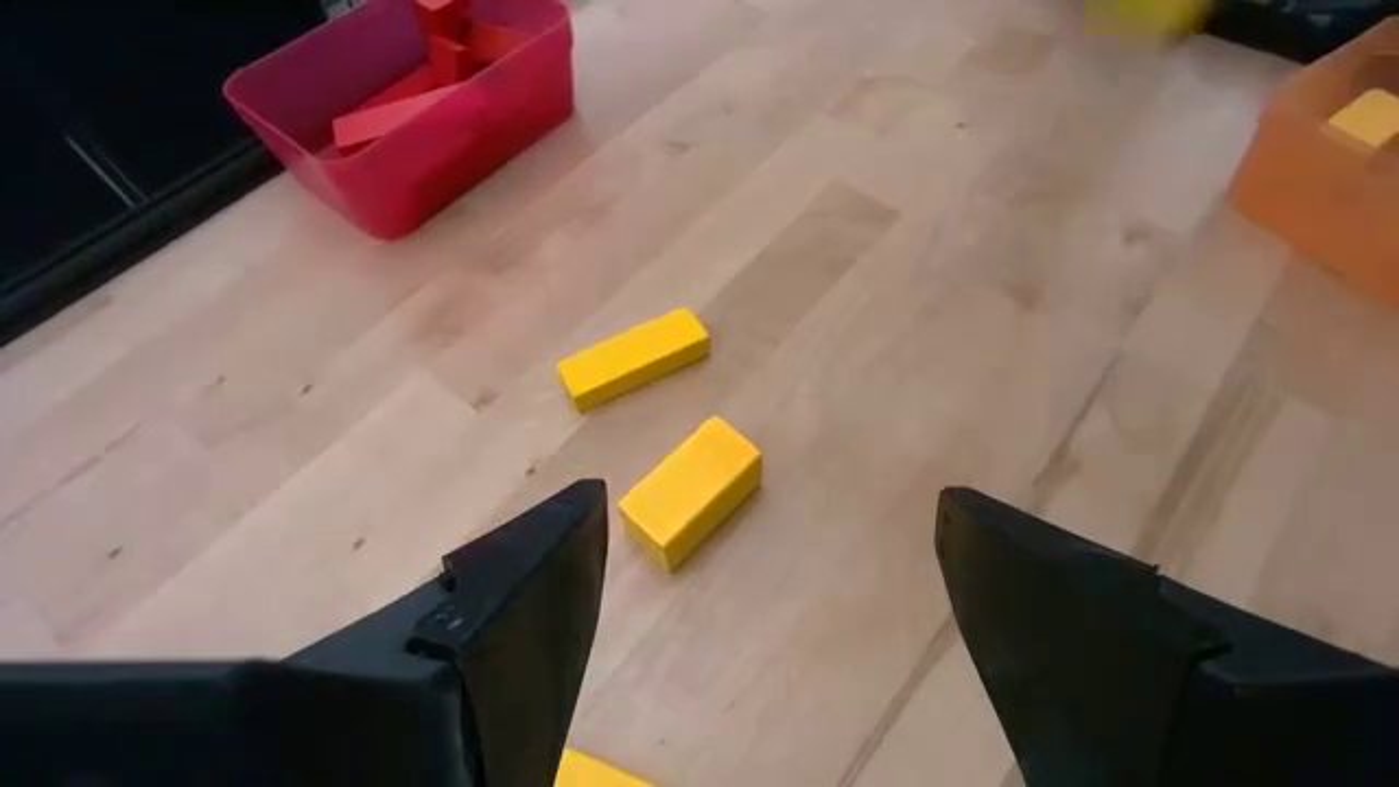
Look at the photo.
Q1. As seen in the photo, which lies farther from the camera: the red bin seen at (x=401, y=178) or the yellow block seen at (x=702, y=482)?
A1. I'd go with the red bin.

